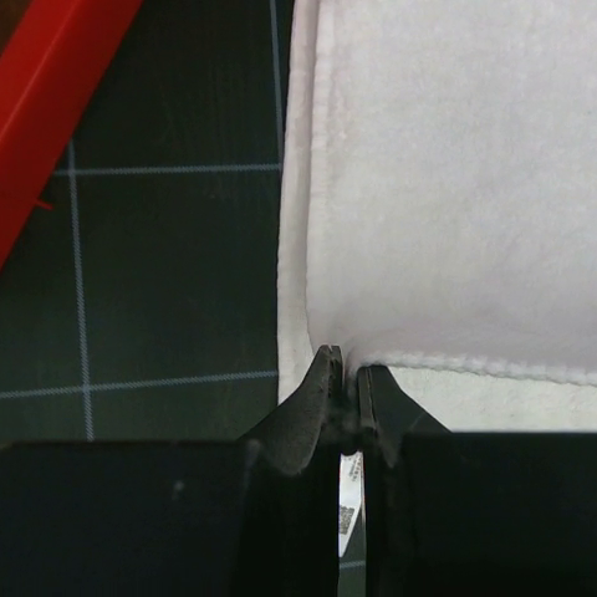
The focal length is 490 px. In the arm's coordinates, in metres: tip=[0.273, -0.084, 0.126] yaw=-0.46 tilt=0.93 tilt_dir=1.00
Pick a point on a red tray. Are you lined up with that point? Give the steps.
Red tray: pixel (19, 124)
Where the gripper would land if lowered vertically: (324, 345)
Offset right in the image ≈ -0.114 m
Offset up in the image ≈ 0.081 m
Image right, in the arm's axes = (cos(yaw), sin(yaw)) = (cos(-0.46), sin(-0.46)) = (0.896, -0.444)
Image up, in the arm's axes = (-sin(yaw), cos(yaw)) = (0.444, 0.896)
Move = offset right * image right + offset up * image up = -0.114 * (0.896, -0.444) + 0.081 * (0.444, 0.896) = (-0.066, 0.123) m
New position = tip + move = (0.273, -0.084) + (-0.066, 0.123) = (0.207, 0.039) m
Distance to move = sqrt((-0.066)^2 + 0.123^2) = 0.140 m
Lined up (within 0.02 m)? 0.140 >= 0.02, so no
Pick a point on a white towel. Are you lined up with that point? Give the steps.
White towel: pixel (519, 212)
Where the gripper would land if lowered vertically: (324, 345)
Offset right in the image ≈ 0.103 m
Offset up in the image ≈ 0.071 m
Image right, in the arm's axes = (cos(yaw), sin(yaw)) = (cos(-0.46), sin(-0.46)) = (0.896, -0.444)
Image up, in the arm's axes = (-sin(yaw), cos(yaw)) = (0.444, 0.896)
Move = offset right * image right + offset up * image up = 0.103 * (0.896, -0.444) + 0.071 * (0.444, 0.896) = (0.124, 0.018) m
New position = tip + move = (0.273, -0.084) + (0.124, 0.018) = (0.397, -0.066) m
Distance to move = sqrt(0.124^2 + 0.018^2) = 0.125 m
Lined up (within 0.02 m)? 0.125 >= 0.02, so no
